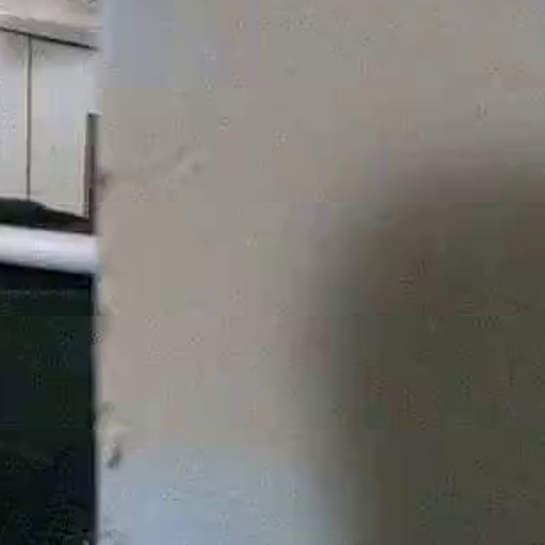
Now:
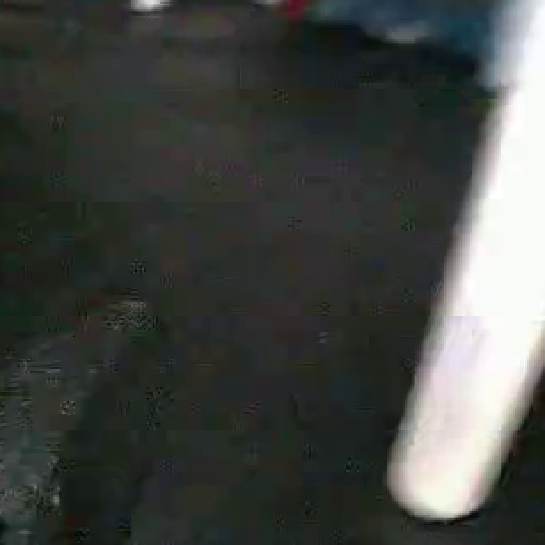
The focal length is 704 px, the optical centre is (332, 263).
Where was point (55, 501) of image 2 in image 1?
on the gripper
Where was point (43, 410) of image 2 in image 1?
on the gripper
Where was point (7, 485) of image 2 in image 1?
on the gripper
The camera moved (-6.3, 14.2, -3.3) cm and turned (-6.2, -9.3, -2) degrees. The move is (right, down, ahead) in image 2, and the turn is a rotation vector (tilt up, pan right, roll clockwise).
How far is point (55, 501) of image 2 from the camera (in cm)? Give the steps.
In image 1: it moves with the camera, so can't triangulate
Estimated depth ≈ 6.6 cm
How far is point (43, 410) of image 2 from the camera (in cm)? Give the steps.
In image 1: it moves with the camera, so can't triangulate
Estimated depth ≈ 7.0 cm
